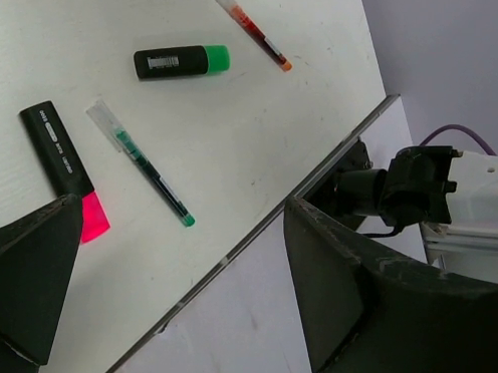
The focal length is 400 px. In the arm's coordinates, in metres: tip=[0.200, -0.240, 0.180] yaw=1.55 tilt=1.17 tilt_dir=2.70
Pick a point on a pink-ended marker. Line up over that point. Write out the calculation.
Pink-ended marker: at (62, 171)
Going straight down, the gripper lands at: (20, 204)
Gap right in the image ≈ 0.024 m
Gap up in the image ≈ 0.022 m
Image right, in the arm's axes = (cos(yaw), sin(yaw)) = (cos(1.55), sin(1.55)) = (0.021, 1.000)
Image up, in the arm's axes = (-sin(yaw), cos(yaw)) = (-1.000, 0.021)
Move = gap right × image right + gap up × image up = 0.024 × (0.021, 1.000) + 0.022 × (-1.000, 0.021) = (-0.021, 0.024) m
New position = tip + move = (0.200, -0.240) + (-0.021, 0.024) = (0.179, -0.216) m
Distance to move = √((-0.021)² + 0.024²) = 0.032 m
Lined up before moving (within 0.02 m)? 0.032 ≥ 0.02, so no
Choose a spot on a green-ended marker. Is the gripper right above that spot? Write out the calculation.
Green-ended marker: at (181, 62)
Going straight down, the gripper lands at: (20, 204)
Gap right in the image ≈ 0.127 m
Gap up in the image ≈ 0.128 m
Image right, in the arm's axes = (cos(yaw), sin(yaw)) = (cos(1.55), sin(1.55)) = (0.021, 1.000)
Image up, in the arm's axes = (-sin(yaw), cos(yaw)) = (-1.000, 0.021)
Move = gap right × image right + gap up × image up = 0.127 × (0.021, 1.000) + 0.128 × (-1.000, 0.021) = (-0.125, 0.130) m
New position = tip + move = (0.200, -0.240) + (-0.125, 0.130) = (0.075, -0.110) m
Distance to move = √((-0.125)² + 0.130²) = 0.180 m
Lined up (within 0.02 m)? 0.180 ≥ 0.02, so no
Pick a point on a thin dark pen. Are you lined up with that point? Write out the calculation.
Thin dark pen: at (142, 163)
Going straight down, the gripper lands at: (20, 204)
Gap right in the image ≈ 0.094 m
Gap up in the image ≈ 0.034 m
Image right, in the arm's axes = (cos(yaw), sin(yaw)) = (cos(1.55), sin(1.55)) = (0.021, 1.000)
Image up, in the arm's axes = (-sin(yaw), cos(yaw)) = (-1.000, 0.021)
Move = gap right × image right + gap up × image up = 0.094 × (0.021, 1.000) + 0.034 × (-1.000, 0.021) = (-0.032, 0.095) m
New position = tip + move = (0.200, -0.240) + (-0.032, 0.095) = (0.168, -0.145) m
Distance to move = √((-0.032)² + 0.095²) = 0.100 m
Lined up (within 0.02 m)? 0.100 ≥ 0.02, so no
